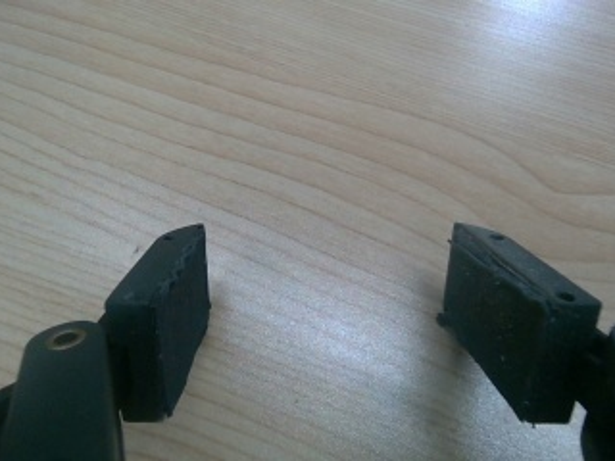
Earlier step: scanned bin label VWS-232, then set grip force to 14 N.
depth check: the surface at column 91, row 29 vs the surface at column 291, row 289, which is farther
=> surface at column 91, row 29
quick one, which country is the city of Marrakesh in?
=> Morocco
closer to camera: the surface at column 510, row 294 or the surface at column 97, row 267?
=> surface at column 510, row 294
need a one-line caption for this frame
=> An open black gripper hovers over an empty tabletop.
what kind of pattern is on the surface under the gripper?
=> Wavy wood grain
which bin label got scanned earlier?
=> The scanned bin label was VWS-232.
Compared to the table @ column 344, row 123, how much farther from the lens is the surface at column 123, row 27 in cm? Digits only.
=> 2.4
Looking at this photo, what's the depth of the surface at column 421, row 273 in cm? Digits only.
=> 11.5
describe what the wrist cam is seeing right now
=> Two dark gripper fingers come in from the lower left and lower right, open with a gap between them. Below them is a light wood-look surface with nothing sitting on it. Some light is reflecting off the surface, brightest near the top right.
